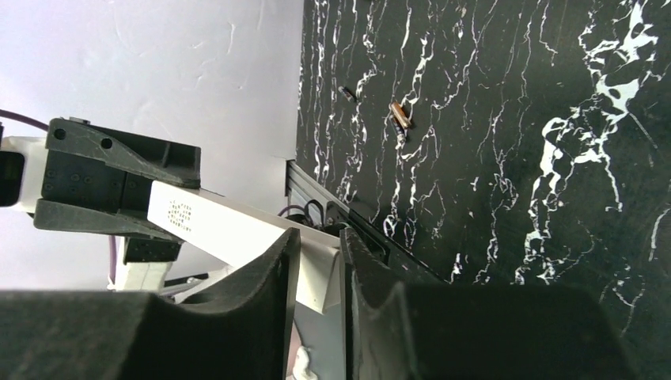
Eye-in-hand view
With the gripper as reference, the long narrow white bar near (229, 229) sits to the left.
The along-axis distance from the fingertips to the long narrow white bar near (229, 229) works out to 1.8 cm.
